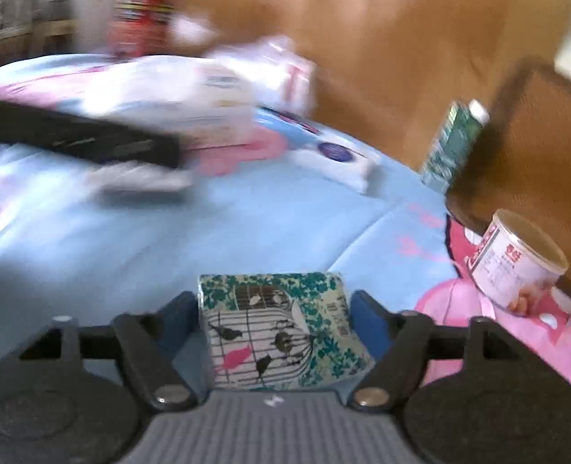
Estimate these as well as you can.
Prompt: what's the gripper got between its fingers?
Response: a small patterned packet

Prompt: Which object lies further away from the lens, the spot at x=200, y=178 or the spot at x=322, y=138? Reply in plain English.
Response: I think the spot at x=322, y=138.

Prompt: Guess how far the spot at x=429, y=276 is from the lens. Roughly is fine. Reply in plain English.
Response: 225 mm from the camera.

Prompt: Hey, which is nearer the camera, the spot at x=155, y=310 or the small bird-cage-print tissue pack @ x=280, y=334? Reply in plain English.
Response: The nearer one is the small bird-cage-print tissue pack @ x=280, y=334.

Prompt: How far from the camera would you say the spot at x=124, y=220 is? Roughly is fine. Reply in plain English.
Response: Looks like 188 mm.

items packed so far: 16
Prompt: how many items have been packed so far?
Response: 16 items

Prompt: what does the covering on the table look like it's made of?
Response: fabric

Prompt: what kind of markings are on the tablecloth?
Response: it has pink round shapes on a light blue background.

